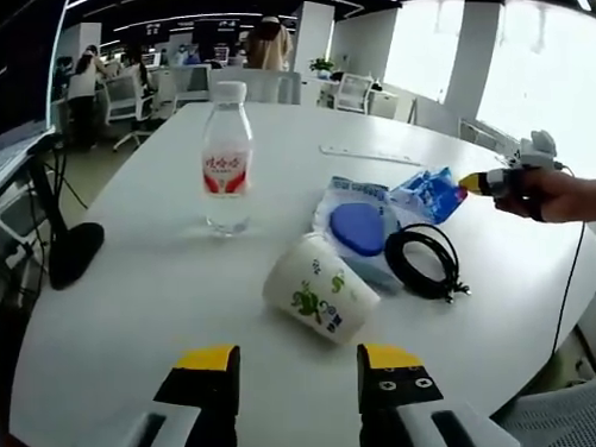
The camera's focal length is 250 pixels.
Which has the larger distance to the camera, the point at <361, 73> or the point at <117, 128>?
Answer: point at <361, 73>
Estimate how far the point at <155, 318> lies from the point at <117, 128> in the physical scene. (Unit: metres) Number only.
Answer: 3.2
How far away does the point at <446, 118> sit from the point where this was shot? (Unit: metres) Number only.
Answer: 2.6
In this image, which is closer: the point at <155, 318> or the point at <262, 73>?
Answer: point at <155, 318>
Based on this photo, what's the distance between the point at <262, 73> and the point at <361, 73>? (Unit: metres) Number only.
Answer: 4.4
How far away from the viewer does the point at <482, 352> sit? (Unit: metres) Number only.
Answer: 0.2
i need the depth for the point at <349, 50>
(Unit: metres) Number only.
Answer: 4.7
